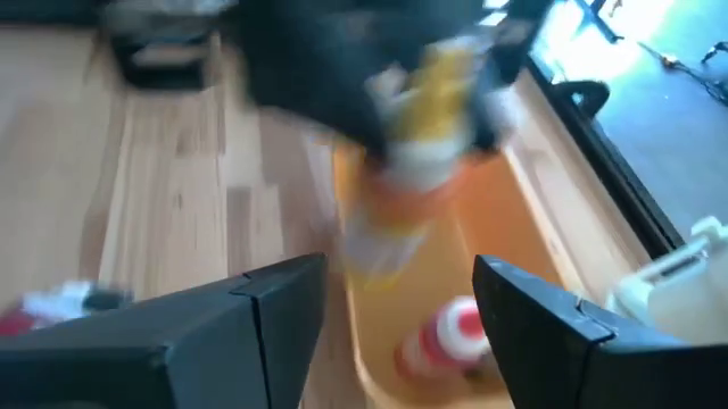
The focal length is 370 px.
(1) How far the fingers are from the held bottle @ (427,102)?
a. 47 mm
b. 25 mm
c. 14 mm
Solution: a
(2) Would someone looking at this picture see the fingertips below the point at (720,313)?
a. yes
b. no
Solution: b
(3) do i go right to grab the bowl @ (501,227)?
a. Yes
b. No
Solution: a
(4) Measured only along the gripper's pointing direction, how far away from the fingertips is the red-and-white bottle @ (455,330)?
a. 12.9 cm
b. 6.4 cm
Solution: b
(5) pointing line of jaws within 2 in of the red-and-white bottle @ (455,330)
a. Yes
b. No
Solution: b
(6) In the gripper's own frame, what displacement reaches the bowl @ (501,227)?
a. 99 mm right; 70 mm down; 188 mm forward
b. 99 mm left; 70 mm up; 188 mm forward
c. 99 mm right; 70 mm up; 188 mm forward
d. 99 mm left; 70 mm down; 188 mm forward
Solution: a
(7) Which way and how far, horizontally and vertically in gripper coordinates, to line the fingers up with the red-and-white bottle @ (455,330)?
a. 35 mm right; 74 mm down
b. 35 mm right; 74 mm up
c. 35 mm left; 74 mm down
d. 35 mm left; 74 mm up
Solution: a
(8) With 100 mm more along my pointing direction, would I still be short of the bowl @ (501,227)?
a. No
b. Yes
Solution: b
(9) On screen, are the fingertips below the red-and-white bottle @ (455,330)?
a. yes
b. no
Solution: b
